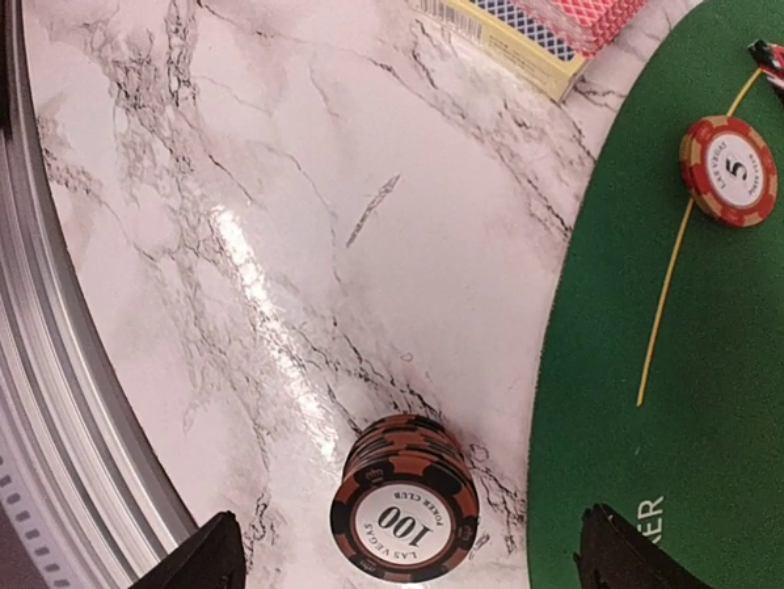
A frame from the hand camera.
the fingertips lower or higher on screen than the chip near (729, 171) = Lower
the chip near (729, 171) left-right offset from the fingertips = Right: 109 millimetres
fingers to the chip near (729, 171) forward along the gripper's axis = 69 millimetres
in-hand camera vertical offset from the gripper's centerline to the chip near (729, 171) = Up: 77 millimetres
